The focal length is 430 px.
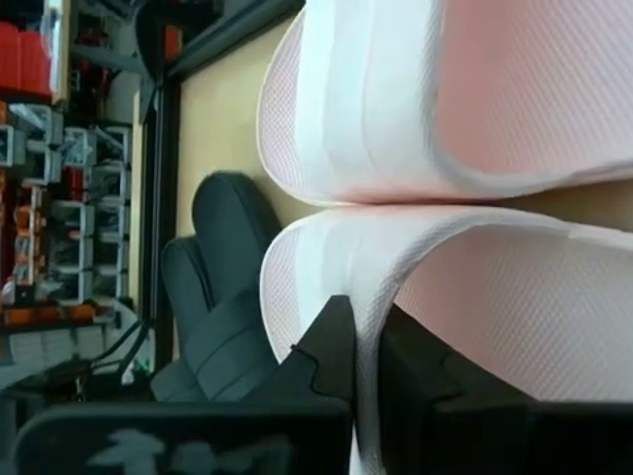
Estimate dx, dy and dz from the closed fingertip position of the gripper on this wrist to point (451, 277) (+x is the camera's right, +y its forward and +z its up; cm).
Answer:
(3.7, 3.8, 0.5)

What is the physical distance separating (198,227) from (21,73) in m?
2.086

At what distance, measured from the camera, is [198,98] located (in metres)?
0.438

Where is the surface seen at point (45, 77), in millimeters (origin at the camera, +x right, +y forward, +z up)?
(-1242, 1923, 733)

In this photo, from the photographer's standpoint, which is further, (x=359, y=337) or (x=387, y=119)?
(x=387, y=119)

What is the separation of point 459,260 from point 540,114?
0.059 meters

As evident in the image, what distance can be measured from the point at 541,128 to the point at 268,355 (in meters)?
0.183

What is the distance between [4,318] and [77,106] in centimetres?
102.7

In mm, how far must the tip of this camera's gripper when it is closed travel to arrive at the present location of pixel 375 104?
55

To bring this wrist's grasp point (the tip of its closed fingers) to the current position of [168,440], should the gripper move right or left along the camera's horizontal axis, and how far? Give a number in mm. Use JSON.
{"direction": "left", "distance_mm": 22}

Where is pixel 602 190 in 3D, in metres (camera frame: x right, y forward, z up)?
(0.108, 0.159, 0.018)

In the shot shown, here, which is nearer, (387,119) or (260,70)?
(387,119)

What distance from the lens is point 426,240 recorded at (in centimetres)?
9.2

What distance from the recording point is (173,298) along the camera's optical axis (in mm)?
399

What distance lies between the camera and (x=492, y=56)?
15.3cm

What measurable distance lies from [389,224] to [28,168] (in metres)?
2.061

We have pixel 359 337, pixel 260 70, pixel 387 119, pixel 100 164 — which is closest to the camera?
pixel 359 337

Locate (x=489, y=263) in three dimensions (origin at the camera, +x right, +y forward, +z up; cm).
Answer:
(6.0, 14.7, -0.9)

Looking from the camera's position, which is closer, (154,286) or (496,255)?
(496,255)

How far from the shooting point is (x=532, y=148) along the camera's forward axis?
151 millimetres

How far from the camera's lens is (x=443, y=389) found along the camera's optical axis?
0.060 metres

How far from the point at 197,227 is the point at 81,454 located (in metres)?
0.334

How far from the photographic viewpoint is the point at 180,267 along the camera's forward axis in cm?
38.4

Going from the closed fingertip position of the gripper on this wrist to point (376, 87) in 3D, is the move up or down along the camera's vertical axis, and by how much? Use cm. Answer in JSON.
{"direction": "up", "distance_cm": 5.9}

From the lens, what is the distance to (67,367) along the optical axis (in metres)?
0.458

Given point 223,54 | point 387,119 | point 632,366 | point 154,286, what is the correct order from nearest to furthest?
point 387,119 → point 632,366 → point 223,54 → point 154,286

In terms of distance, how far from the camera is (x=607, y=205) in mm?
158
